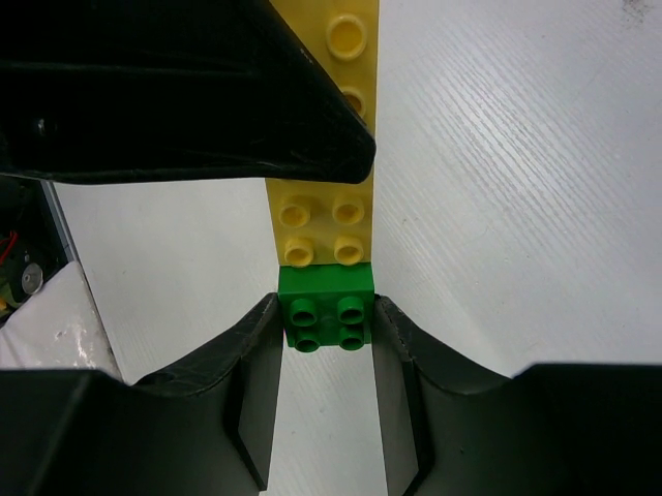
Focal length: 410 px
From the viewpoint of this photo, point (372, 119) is 4.1 inches away.
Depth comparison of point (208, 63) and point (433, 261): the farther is point (433, 261).
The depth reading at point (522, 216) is 9.3 inches.
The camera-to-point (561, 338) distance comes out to 8.6 inches.
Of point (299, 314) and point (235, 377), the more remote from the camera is point (299, 314).
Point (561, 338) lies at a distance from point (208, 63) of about 8.7 inches.
